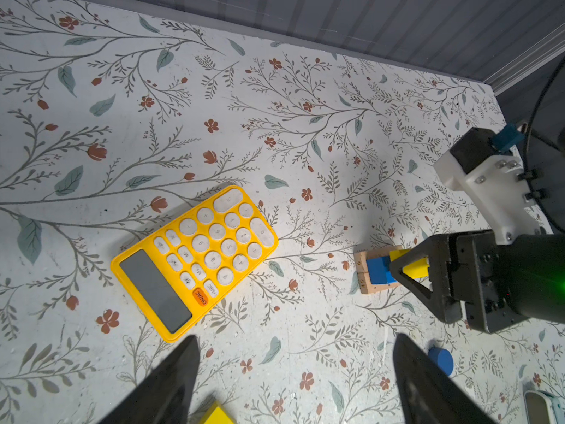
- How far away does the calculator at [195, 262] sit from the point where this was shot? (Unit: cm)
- About 23.6 cm from the camera.
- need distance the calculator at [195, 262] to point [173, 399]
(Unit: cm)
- They're about 16.5 cm apart.
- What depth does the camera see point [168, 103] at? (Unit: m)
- Its depth is about 0.287 m.
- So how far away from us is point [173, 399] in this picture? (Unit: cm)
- Around 7.8 cm.
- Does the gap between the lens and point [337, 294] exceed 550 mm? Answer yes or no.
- no
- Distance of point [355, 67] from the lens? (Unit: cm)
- It's 42.0 cm away.
